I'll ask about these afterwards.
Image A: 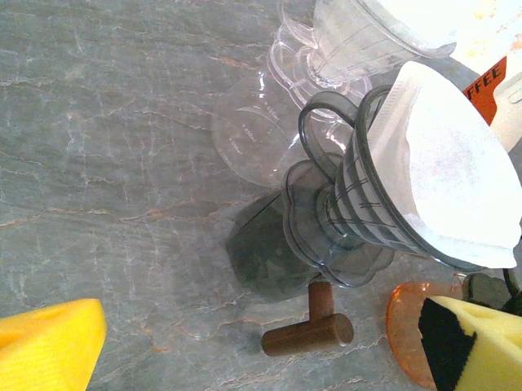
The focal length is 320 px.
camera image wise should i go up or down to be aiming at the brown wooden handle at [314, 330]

Needs to go down.

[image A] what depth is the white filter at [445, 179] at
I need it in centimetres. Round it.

14 centimeters from the camera.

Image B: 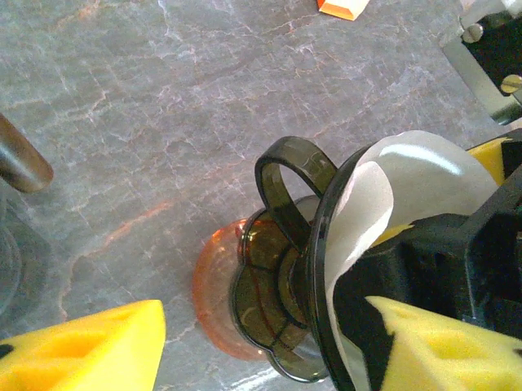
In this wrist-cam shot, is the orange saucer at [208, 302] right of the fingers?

No

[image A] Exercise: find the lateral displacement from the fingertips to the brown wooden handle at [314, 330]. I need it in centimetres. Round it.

About 3 centimeters right, I think.

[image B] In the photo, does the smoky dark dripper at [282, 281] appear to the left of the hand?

No

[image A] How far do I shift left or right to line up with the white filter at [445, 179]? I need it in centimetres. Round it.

Looks like 8 centimeters right.

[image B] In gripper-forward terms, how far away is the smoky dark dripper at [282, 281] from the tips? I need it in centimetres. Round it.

About 6 centimeters, forward only.

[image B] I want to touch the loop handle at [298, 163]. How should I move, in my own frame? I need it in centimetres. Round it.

1 centimeter right, 3 centimeters up and 4 centimeters forward in the gripper frame.

